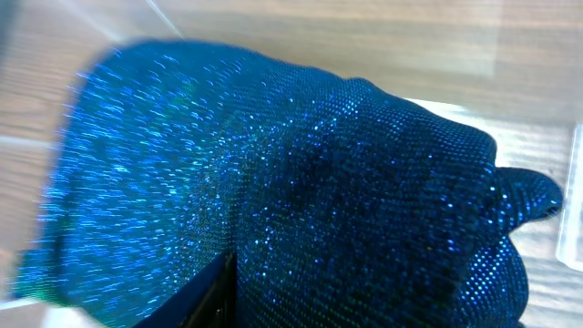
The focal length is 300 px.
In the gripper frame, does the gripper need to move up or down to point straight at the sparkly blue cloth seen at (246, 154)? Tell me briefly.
Move up.

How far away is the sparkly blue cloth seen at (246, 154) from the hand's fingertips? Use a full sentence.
The sparkly blue cloth seen at (246, 154) is located 45 millimeters from the end effector's fingertips.

